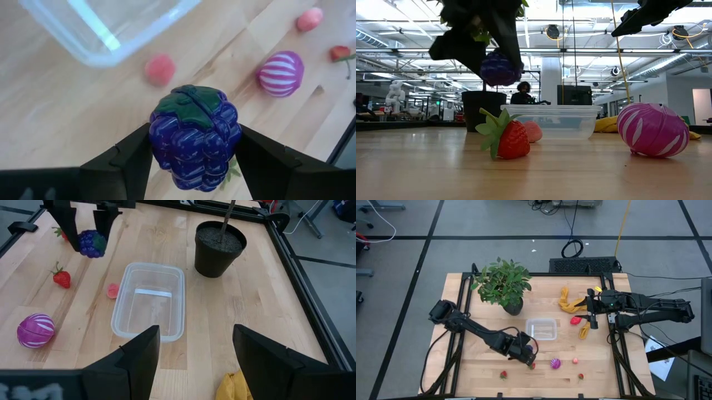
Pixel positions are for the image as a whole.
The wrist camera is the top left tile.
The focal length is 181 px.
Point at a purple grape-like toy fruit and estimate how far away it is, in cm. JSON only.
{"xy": [194, 136], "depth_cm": 7.4}
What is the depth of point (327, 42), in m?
0.285
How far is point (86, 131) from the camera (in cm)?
16.7
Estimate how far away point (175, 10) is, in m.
0.201
